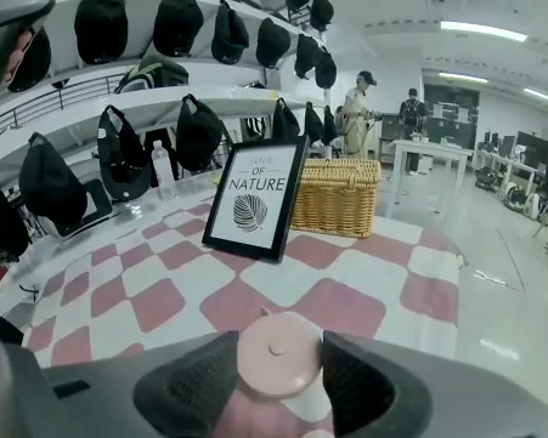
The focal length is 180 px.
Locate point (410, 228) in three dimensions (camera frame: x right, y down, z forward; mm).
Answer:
(242, 11, 280)

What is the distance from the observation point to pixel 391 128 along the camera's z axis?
3.552m

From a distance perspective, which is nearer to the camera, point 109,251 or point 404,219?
point 109,251

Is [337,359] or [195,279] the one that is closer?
[337,359]

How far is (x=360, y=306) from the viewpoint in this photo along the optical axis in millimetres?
162

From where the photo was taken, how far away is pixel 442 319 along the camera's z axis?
4.87 inches

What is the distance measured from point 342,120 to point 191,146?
2192 mm

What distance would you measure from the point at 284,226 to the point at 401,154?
151.3cm

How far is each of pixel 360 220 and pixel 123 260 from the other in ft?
1.447

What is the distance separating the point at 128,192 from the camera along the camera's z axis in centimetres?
45.1

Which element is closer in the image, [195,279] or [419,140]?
[195,279]

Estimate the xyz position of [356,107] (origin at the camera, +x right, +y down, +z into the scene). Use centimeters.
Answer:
(95.6, -135.2, 192.9)

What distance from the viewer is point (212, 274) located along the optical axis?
0.236m

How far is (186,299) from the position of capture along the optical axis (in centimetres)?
19.9

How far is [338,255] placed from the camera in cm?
24.2

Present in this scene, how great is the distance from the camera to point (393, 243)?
24.9 centimetres

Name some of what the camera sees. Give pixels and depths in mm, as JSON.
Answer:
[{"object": "red-and-white checked cloth", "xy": [160, 302], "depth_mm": 195}, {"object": "round pink tape measure", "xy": [277, 356], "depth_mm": 91}]

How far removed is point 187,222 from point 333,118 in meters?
1.197
